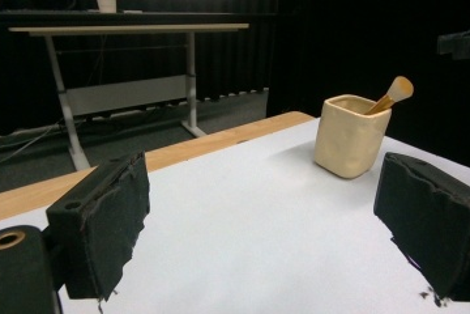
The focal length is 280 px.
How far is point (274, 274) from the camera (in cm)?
29.3
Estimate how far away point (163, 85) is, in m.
1.85
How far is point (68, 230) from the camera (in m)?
0.06
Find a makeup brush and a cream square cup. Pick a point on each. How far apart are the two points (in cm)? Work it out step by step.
Makeup brush: at (400, 90), depth: about 40.6 cm
Cream square cup: at (350, 131), depth: about 41.5 cm
Gap in the image plane: about 9.0 cm
Depth gap = 41.5 - 40.6 = 0.9 cm
Straight-line distance = sqrt(gap in the image plane^2 + depth gap^2) = sqrt(9.0^2 + 0.9^2) = 9.0 cm
